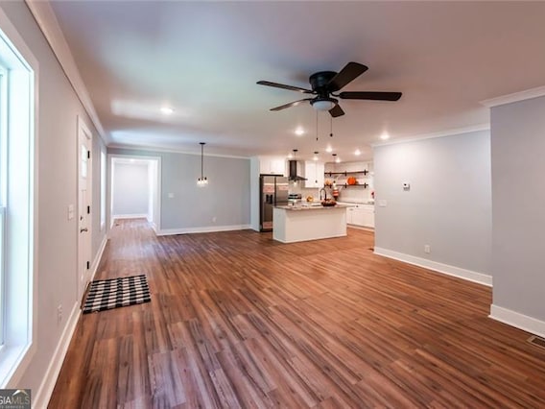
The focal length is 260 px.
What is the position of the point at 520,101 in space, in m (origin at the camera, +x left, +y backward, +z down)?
(-2.68, -2.71, -1.11)

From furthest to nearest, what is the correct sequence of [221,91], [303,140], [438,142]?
[303,140] → [438,142] → [221,91]

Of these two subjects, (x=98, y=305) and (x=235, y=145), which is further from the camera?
(x=235, y=145)

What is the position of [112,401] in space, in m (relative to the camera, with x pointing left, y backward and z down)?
(1.03, -1.68, 1.27)

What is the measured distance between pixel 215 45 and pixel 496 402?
3171mm

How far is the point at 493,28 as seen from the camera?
1.67m

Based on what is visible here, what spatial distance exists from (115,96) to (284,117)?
217 cm

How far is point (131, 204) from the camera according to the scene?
11.6 metres

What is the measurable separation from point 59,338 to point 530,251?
4.52 meters

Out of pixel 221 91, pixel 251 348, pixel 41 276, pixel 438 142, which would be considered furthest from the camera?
pixel 438 142

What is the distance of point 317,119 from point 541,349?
3.54 metres

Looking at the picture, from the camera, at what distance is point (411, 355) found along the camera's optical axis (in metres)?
2.15

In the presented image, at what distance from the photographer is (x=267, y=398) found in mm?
1705

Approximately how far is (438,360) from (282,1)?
286 cm

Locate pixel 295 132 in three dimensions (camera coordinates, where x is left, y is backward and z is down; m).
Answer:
(-0.43, -4.78, -1.35)

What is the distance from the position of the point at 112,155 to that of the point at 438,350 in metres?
7.63

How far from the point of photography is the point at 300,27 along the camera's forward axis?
1713 millimetres

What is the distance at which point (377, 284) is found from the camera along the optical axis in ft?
12.4

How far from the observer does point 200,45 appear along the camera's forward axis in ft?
6.44

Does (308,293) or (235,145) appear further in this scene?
(235,145)

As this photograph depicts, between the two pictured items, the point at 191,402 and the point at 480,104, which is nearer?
the point at 191,402

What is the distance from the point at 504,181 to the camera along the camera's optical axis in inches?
112

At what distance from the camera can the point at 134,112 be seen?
3.77 meters
